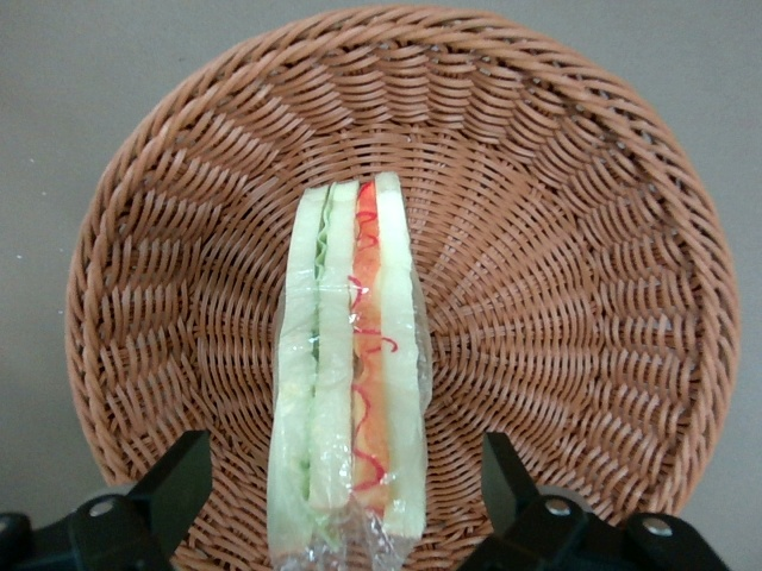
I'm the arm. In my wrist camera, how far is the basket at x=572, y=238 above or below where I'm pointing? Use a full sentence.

In the wrist camera image, the vertical offset of the basket at x=572, y=238 from the gripper's pointing line is 67 mm up.

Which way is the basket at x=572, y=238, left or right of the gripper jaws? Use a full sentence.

For alignment with the basket at x=572, y=238, the direction of travel is right.

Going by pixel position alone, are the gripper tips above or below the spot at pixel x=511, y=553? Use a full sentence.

In the photo, the gripper tips are above the spot at pixel x=511, y=553.

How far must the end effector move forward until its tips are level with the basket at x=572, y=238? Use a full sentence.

Ignoring sideways offset, the basket at x=572, y=238 is ahead of the fingertips along the tool axis by 81 mm.

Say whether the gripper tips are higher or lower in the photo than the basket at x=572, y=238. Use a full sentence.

The gripper tips are lower in the photo.

